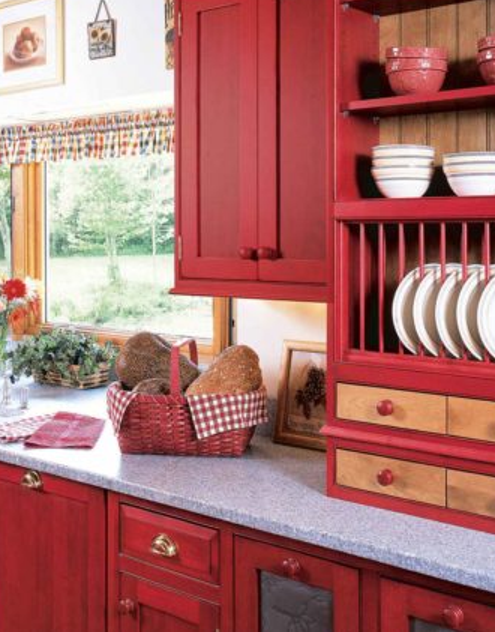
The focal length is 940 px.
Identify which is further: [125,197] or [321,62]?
[125,197]

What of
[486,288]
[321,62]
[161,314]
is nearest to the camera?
[486,288]

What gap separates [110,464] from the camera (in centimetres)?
250

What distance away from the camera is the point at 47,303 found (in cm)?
430

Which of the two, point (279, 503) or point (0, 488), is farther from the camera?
point (0, 488)

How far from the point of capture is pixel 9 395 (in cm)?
342

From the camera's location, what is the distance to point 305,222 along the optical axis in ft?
8.00

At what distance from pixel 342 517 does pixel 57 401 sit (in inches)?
68.3

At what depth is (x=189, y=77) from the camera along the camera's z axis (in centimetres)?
269

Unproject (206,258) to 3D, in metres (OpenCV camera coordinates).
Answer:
(-0.12, -0.16, 2.66)

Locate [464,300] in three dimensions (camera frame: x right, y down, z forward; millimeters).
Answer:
(451, -30, 1961)

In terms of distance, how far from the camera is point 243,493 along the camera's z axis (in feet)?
7.29

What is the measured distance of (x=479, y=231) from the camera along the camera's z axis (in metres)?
2.21

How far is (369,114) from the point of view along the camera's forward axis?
7.41 ft

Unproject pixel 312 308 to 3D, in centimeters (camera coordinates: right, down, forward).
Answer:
(19, -2, 281)

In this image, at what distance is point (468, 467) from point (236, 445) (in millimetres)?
810

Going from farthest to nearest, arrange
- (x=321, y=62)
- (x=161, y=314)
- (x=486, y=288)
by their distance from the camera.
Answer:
(x=161, y=314) → (x=321, y=62) → (x=486, y=288)

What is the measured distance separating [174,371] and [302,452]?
438 mm

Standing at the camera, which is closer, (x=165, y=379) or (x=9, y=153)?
(x=165, y=379)

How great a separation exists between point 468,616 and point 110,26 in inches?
97.1

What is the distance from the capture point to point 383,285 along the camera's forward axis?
7.03ft

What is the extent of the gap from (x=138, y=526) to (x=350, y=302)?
764mm

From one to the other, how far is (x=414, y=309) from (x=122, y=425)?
0.94 metres
